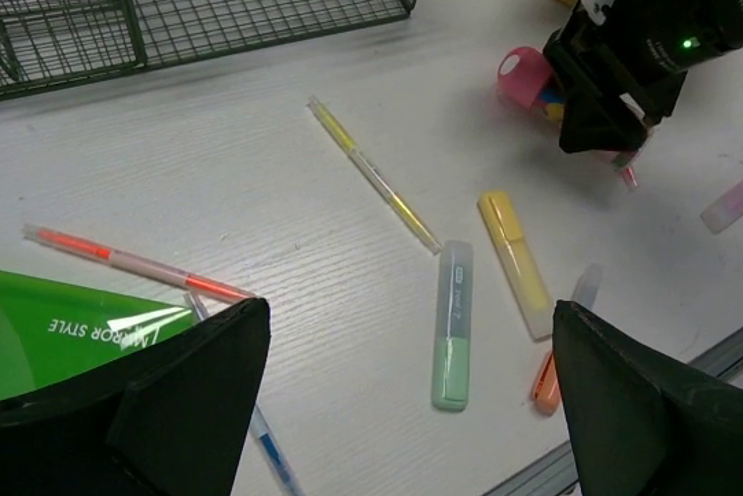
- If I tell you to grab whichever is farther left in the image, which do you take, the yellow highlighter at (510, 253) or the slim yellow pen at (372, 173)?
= the slim yellow pen
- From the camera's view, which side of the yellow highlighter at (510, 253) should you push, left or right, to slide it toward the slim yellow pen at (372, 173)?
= right
